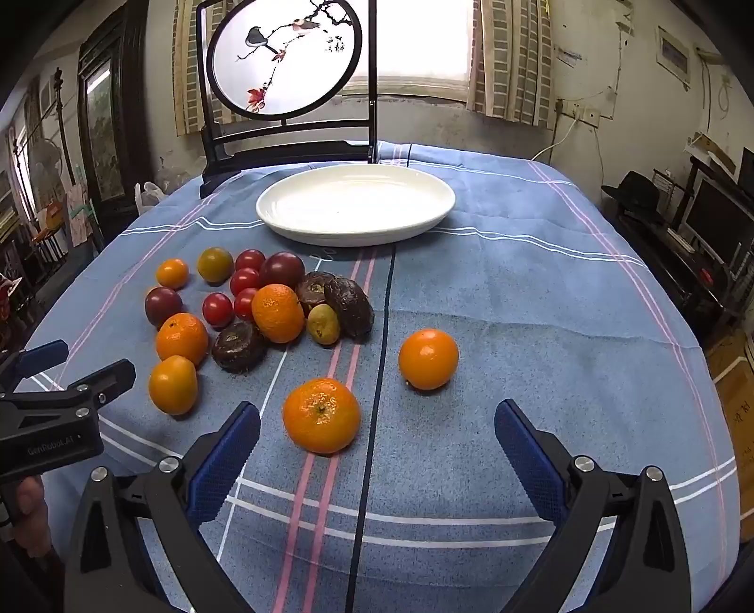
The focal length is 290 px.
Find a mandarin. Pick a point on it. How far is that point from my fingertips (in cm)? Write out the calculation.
Where the fingertips would meet: pixel (380, 400), depth: about 12.9 cm
Mandarin: pixel (322, 415), depth: about 14.2 cm
Ahead = object depth - fingertip depth = 14.2 - 12.9 = 1.3 cm
Right of the fingertips: about -3.0 cm
Down from the fingertips: about 1.2 cm
Straight-line distance = sqrt(ahead^2 + right^2 + down^2) = sqrt(1.3^2 + (-3.0)^2 + 1.2^2) = 3.5 cm
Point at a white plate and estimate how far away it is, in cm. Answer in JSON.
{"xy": [356, 205], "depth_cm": 37.6}
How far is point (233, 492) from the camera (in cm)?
13.0
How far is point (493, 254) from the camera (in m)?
0.29
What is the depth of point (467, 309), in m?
0.24
